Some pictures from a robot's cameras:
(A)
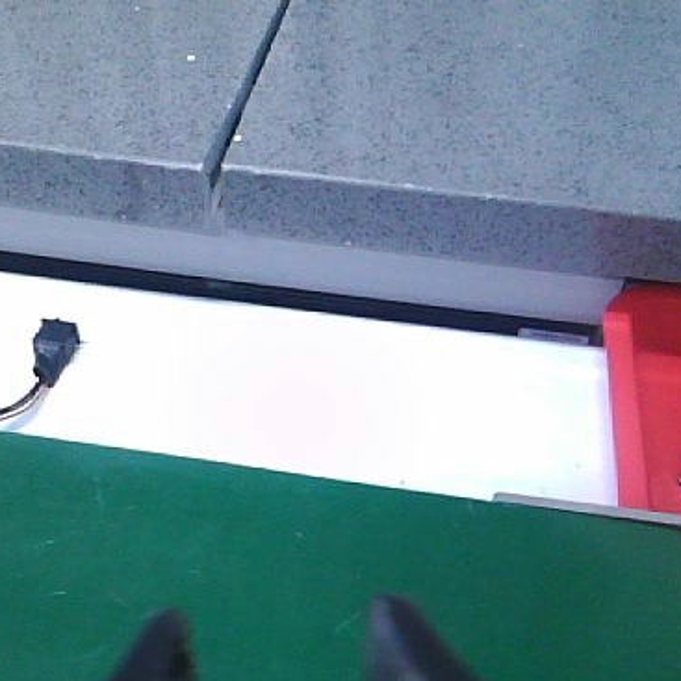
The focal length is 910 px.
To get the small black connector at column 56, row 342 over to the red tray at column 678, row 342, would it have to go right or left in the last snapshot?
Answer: right
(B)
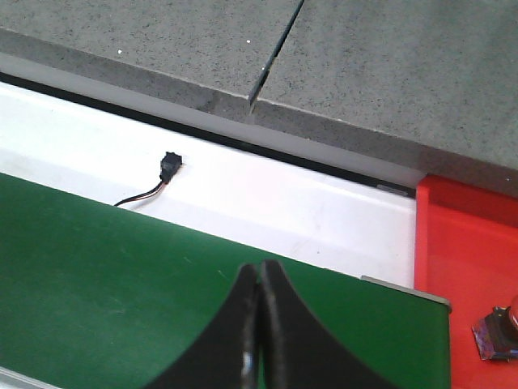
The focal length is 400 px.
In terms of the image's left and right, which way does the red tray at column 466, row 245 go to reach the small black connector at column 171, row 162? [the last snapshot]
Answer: left
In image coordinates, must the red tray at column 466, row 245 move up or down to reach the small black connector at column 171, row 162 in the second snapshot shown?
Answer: up
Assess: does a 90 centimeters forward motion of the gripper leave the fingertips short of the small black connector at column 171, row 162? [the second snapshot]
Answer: no
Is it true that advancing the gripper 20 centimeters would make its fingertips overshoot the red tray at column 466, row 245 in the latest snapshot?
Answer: no
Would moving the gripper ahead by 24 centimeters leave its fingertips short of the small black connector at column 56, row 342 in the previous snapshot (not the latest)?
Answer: yes
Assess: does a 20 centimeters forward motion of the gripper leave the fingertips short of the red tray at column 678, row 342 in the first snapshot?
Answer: yes
